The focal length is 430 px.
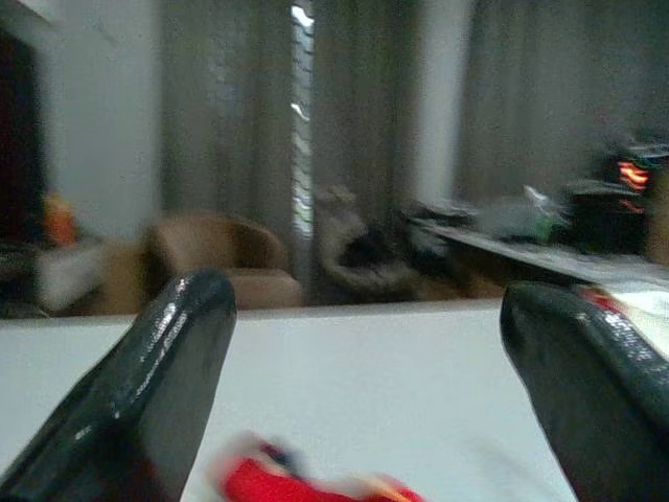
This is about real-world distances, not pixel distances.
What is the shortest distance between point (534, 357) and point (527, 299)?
0.012m

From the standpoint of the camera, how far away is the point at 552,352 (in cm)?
8.0

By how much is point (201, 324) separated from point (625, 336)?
0.074 m

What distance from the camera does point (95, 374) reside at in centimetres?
6.4

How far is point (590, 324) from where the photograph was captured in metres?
0.073

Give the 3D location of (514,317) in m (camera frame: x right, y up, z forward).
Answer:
(0.040, -0.015, 0.094)

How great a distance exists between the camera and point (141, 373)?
0.063 metres

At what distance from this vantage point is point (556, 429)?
80 millimetres

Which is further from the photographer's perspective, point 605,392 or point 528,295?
point 528,295

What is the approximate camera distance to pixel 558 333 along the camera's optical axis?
0.078 metres

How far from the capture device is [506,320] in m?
0.098

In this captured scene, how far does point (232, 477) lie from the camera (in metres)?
0.287

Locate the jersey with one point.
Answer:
(304, 483)

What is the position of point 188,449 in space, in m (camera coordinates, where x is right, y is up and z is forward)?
(-0.026, -0.035, 0.074)

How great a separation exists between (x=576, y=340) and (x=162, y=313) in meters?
0.073
